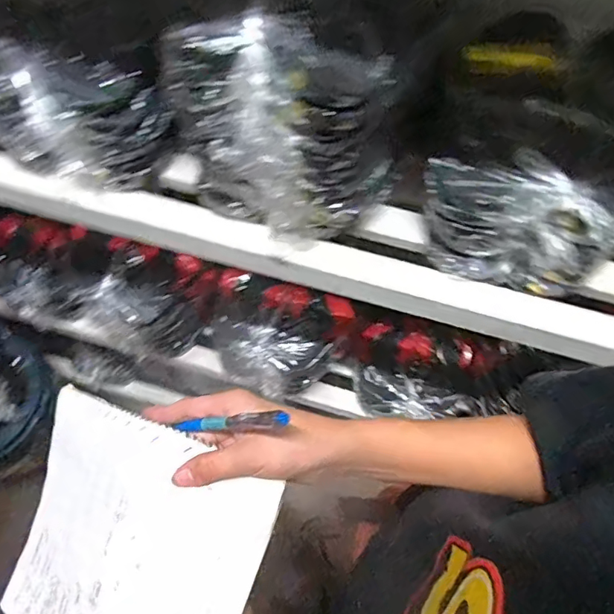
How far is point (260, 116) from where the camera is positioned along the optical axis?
1.170ft

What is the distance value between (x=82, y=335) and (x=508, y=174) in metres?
0.802

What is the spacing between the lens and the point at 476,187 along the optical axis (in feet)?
1.395

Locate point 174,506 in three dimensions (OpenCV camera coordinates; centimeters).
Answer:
(-9.1, 13.6, 34.1)

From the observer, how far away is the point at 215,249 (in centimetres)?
51.2

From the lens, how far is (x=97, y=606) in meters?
0.342

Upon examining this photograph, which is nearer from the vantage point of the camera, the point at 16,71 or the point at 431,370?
the point at 16,71

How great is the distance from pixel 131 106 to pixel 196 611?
418 millimetres

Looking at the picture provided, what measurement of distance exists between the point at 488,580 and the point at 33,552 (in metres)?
0.385

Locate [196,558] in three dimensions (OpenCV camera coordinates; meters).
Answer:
(-0.072, 0.165, 0.326)

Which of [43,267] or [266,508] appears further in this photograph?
[43,267]

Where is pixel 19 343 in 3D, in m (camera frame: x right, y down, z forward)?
(-0.706, 0.090, 1.229)

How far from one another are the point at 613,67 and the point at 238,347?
1.946ft

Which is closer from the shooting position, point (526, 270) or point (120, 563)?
point (120, 563)

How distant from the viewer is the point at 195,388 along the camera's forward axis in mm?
1269

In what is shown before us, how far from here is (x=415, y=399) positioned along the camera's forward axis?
0.825 metres

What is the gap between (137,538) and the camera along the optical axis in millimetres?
340

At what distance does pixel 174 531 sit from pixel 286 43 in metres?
0.337

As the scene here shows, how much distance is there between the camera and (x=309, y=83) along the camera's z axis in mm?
342

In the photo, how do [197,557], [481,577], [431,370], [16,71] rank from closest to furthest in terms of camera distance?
[481,577]
[197,557]
[16,71]
[431,370]

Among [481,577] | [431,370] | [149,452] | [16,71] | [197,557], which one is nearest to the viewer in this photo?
[481,577]

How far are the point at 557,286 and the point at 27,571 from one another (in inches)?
21.14

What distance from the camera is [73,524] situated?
1.315ft
